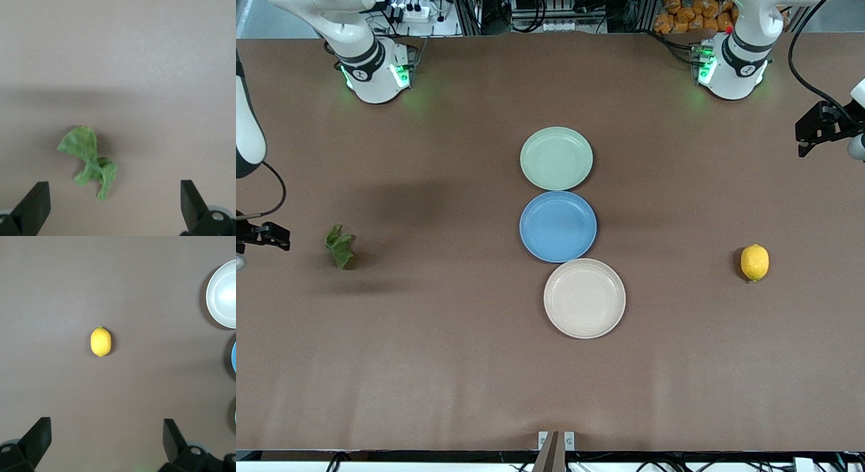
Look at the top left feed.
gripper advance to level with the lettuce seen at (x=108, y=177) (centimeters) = 18
